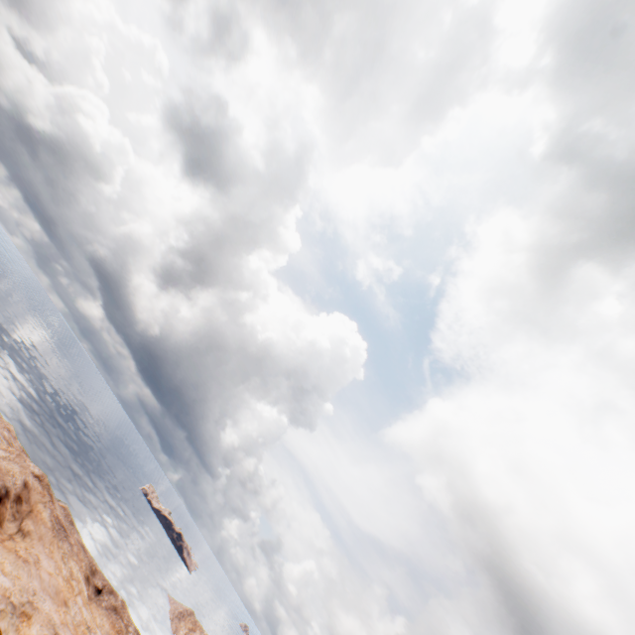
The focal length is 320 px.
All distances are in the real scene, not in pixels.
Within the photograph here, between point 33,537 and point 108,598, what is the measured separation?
65.6 ft

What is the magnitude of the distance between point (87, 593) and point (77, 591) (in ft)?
26.0

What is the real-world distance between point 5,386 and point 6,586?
72284 mm

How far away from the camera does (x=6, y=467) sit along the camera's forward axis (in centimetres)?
2362

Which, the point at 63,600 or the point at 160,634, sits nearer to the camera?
the point at 63,600

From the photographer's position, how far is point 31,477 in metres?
26.9

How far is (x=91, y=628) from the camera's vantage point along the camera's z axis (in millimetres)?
27266

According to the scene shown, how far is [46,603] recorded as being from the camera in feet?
75.0

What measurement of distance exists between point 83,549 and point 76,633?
46.1ft

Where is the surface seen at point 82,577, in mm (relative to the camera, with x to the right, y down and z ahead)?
(-23373, 25942, 31625)

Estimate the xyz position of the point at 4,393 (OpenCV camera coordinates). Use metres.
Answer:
(-67.60, 16.39, 68.56)

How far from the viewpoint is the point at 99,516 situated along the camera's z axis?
79688mm

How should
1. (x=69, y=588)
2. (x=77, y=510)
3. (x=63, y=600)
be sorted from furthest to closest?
(x=77, y=510), (x=69, y=588), (x=63, y=600)

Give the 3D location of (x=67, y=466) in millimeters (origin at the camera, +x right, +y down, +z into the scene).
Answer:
(-62040, 37125, 78938)

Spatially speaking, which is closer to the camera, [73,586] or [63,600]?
[63,600]

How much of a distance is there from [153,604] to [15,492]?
82.1 m

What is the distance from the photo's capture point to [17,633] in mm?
19094

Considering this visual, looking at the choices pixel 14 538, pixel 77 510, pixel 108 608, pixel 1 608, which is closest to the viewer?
pixel 1 608

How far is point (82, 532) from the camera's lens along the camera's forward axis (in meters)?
65.2

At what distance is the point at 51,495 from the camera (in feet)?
98.9

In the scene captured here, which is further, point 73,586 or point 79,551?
point 79,551

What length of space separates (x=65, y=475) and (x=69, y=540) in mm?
56551

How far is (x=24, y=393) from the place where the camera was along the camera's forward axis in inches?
3145
